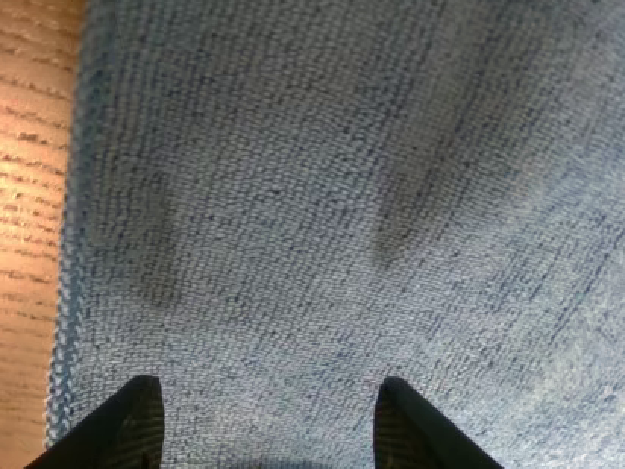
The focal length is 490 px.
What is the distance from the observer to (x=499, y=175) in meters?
0.12

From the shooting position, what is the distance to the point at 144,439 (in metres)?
0.08

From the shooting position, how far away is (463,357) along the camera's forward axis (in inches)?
5.68

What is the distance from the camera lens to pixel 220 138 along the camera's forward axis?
95 millimetres

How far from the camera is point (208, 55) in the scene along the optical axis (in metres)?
0.09

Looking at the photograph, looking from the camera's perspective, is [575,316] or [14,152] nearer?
[14,152]

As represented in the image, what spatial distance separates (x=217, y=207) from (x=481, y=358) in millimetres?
91

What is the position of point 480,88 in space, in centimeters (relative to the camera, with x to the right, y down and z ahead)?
(3.4, -3.0, 10.5)

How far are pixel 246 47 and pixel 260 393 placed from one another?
0.09 metres

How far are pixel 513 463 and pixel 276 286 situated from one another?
0.12 meters

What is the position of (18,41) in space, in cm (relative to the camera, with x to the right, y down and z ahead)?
(-4.9, -3.2, 7.7)

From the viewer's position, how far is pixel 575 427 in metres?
0.18

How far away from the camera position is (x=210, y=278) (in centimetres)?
10.9

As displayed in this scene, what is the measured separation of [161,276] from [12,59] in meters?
0.05

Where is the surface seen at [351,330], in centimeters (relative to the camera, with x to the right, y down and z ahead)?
(0.9, 2.4, 12.8)

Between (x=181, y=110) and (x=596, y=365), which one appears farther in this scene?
(x=596, y=365)

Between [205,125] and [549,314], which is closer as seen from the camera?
[205,125]

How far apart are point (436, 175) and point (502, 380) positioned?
0.251 feet

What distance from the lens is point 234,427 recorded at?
134 millimetres

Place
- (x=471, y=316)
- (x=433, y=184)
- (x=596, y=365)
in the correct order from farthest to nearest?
1. (x=596, y=365)
2. (x=471, y=316)
3. (x=433, y=184)

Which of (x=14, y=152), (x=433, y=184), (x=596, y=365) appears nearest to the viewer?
(x=14, y=152)

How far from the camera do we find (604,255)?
0.14 meters

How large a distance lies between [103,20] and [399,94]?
0.06m
